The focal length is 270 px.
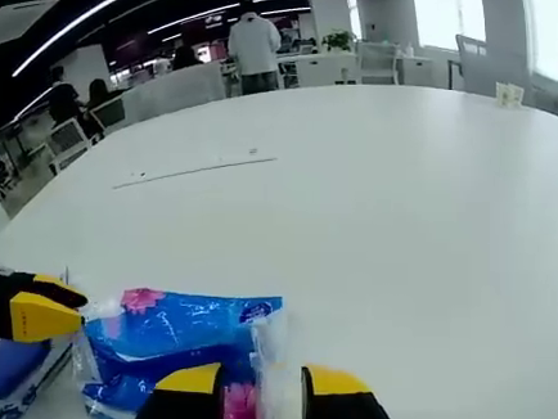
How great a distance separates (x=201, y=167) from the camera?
40.1 cm

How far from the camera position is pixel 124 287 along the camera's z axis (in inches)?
8.34

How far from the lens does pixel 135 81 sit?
9.825ft

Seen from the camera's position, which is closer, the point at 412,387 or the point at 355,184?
the point at 412,387

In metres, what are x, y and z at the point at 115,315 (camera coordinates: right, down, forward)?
(-0.122, 0.076, 0.163)

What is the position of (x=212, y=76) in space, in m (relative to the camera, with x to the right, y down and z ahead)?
(-0.254, -0.548, 0.984)

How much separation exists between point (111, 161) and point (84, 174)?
3.35 inches

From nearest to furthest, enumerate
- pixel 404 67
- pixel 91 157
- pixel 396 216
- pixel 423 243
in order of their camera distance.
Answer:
pixel 423 243, pixel 396 216, pixel 91 157, pixel 404 67

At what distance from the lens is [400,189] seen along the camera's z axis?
0.28 metres

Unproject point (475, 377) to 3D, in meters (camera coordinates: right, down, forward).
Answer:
(0.121, 0.093, 0.107)

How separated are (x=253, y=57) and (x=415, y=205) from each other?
254.8 cm

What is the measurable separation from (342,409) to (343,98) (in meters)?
0.71

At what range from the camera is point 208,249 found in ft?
0.78

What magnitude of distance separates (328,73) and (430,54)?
4.198 ft

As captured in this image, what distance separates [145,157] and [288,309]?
0.49 m

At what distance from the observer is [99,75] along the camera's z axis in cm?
396.9

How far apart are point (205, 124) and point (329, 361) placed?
0.63 meters

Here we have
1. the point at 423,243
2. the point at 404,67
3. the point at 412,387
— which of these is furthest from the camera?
the point at 404,67

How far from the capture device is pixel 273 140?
0.45 metres

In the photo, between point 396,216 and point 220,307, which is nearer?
point 220,307

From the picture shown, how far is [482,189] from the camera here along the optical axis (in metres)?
0.26

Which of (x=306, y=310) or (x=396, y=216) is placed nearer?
(x=306, y=310)

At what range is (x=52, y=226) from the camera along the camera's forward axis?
1.180ft
